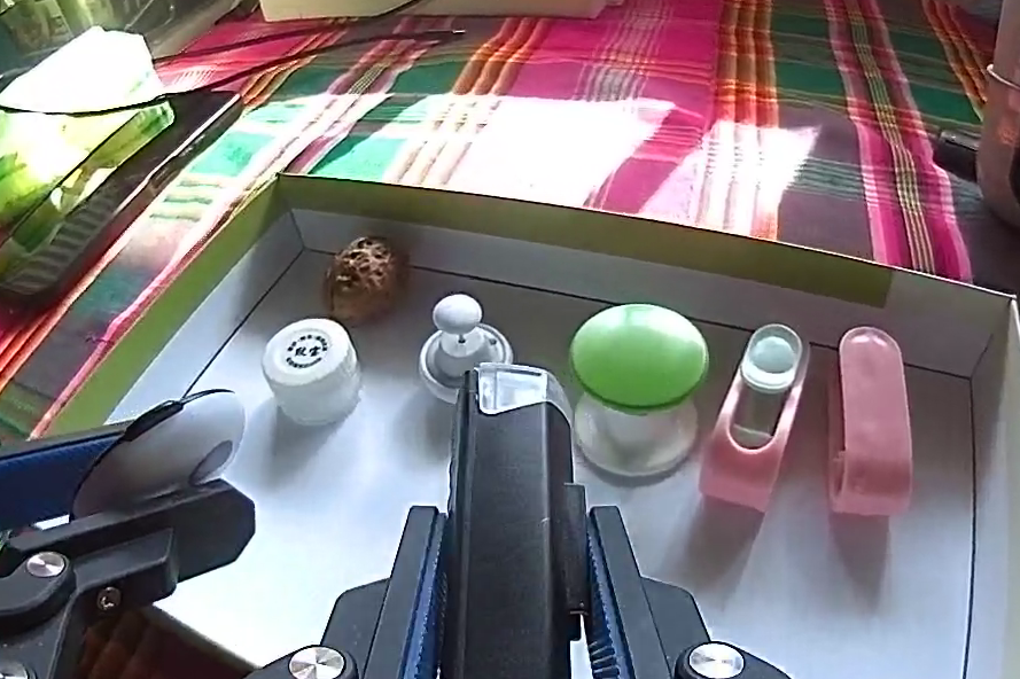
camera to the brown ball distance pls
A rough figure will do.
21 centimetres

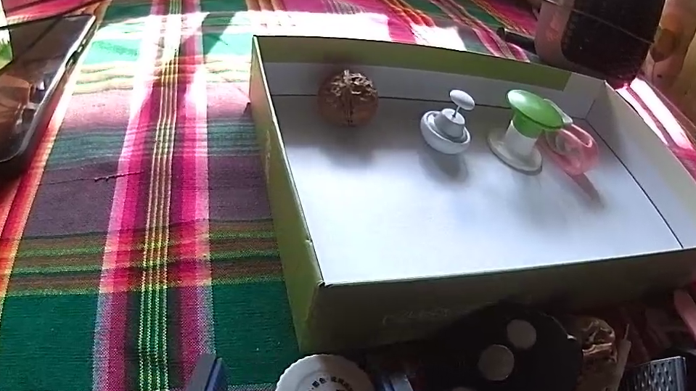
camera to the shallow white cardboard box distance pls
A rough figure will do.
17 centimetres

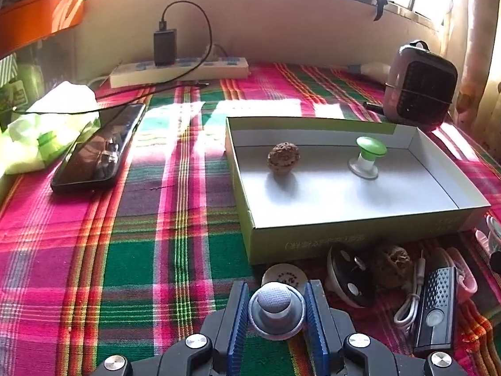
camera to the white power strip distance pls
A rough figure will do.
39 centimetres

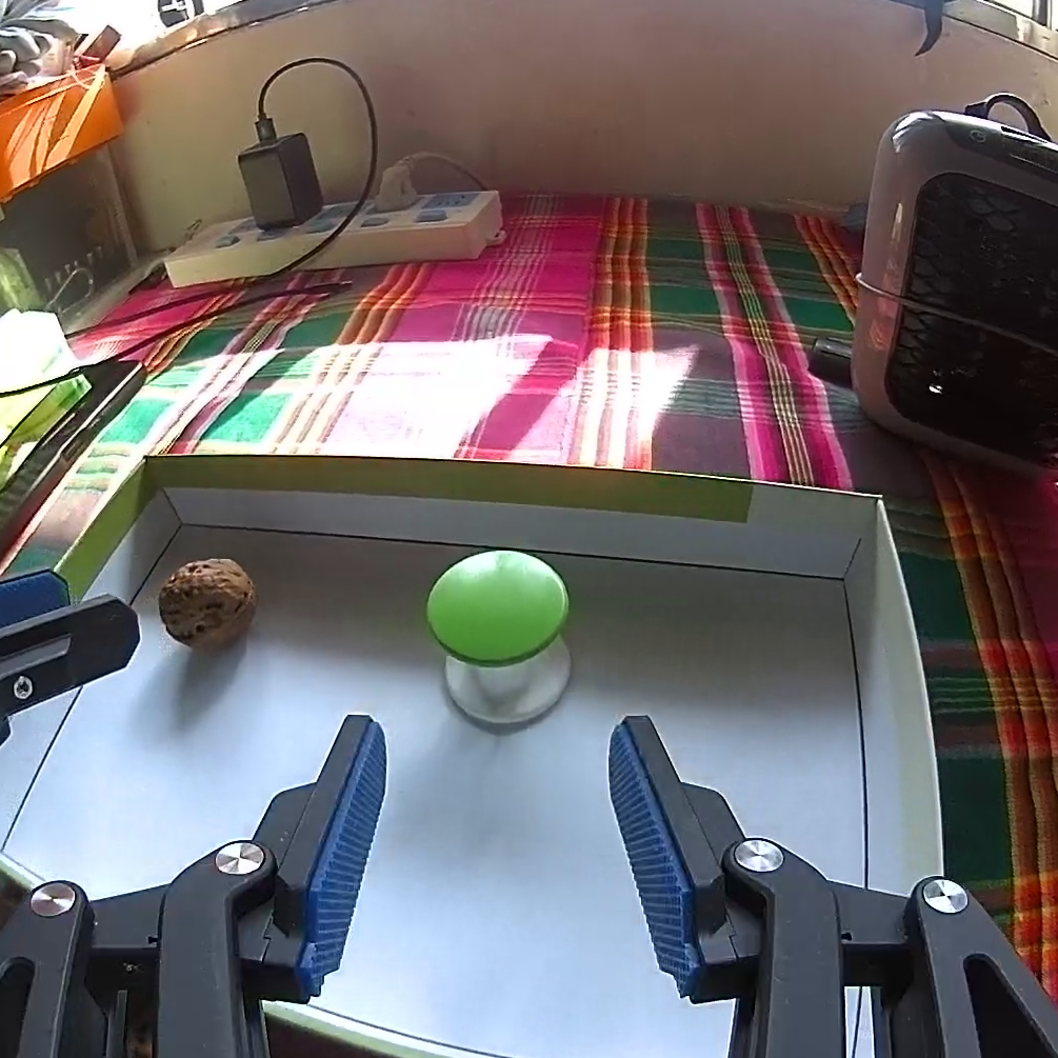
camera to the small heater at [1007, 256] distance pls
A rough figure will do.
14 centimetres

